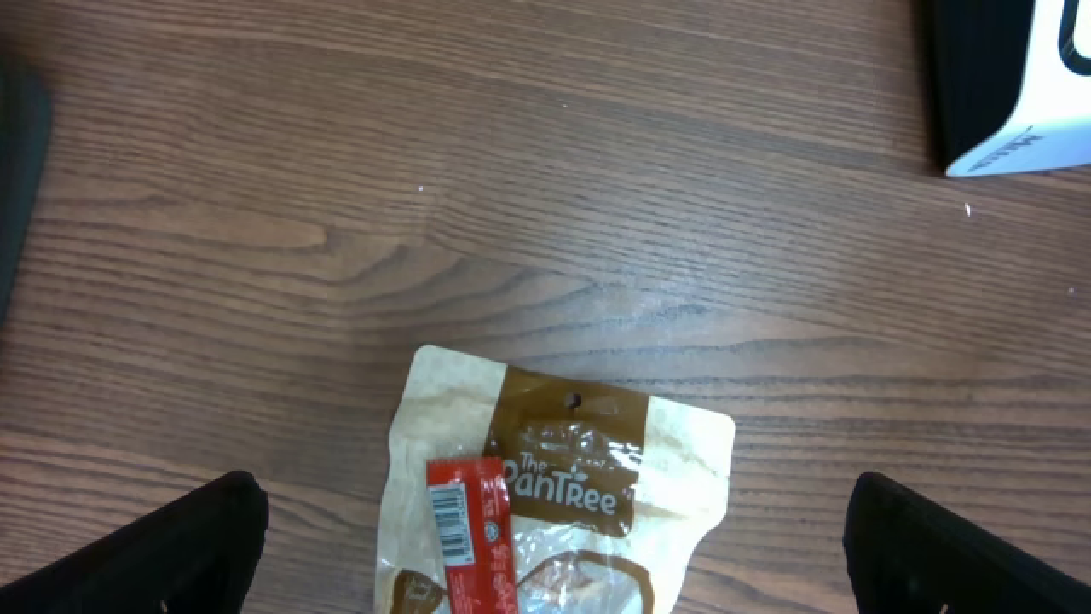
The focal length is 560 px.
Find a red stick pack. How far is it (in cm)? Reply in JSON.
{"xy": [467, 492], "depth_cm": 23.0}
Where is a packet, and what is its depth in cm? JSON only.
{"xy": [611, 452], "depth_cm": 24.6}
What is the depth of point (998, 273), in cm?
27.5
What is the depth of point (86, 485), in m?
0.255
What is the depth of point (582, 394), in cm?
25.6
